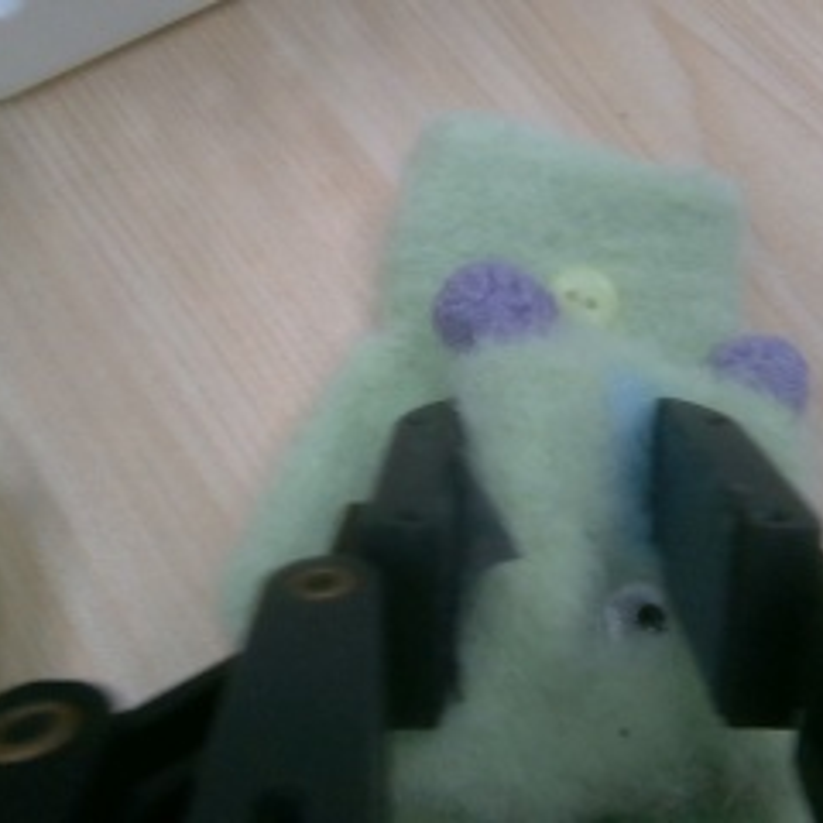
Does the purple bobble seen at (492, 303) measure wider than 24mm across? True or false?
False
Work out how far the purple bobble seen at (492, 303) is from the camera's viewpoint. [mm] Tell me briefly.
86mm or so.
